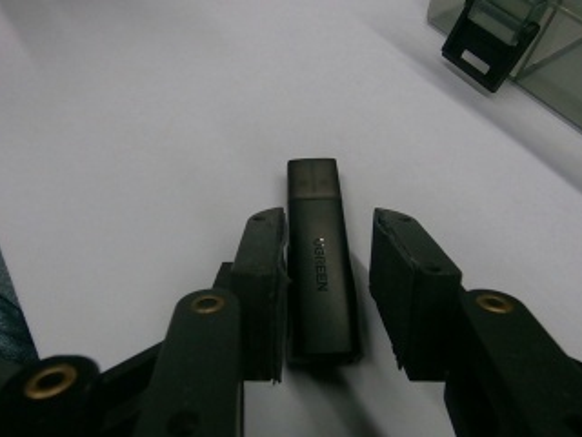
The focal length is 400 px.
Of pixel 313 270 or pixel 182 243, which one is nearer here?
pixel 313 270

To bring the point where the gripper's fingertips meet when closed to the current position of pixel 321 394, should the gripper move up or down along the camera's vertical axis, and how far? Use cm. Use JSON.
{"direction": "down", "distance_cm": 3.7}

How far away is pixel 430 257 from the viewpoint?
70 millimetres

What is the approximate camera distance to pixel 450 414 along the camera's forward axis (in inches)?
2.69

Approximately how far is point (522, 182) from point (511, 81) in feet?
0.158

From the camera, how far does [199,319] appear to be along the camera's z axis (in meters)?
0.061

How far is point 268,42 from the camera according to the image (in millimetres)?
168

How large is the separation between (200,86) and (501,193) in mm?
115

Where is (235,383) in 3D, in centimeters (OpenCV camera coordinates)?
(-0.7, 2.0, 4.9)

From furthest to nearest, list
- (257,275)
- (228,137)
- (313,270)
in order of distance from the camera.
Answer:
1. (228,137)
2. (313,270)
3. (257,275)

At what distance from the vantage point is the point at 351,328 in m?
0.097

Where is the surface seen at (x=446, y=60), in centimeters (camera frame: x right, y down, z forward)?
(6.3, -6.4, 15.8)

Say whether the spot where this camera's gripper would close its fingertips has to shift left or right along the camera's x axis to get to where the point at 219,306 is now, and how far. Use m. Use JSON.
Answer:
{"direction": "left", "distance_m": 0.022}

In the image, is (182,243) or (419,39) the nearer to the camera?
(182,243)

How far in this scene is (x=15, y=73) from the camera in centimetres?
16.2

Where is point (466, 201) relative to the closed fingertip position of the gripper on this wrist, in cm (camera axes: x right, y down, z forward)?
(4.5, -1.2, 1.2)

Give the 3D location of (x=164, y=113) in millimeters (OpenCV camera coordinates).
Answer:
(-47, -39, 148)

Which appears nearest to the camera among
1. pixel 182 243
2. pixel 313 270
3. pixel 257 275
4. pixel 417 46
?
pixel 257 275

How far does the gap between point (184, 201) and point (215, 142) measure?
25mm

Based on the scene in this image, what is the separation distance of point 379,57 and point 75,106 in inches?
4.77

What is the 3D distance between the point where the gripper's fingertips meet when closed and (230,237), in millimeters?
30

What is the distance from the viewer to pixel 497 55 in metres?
0.136

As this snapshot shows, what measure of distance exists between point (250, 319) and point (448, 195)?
8.4 cm

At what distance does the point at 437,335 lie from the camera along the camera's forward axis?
6.9cm

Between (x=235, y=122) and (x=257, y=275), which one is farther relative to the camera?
(x=235, y=122)

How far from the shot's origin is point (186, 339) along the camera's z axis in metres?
0.057

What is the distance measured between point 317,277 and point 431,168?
65 mm
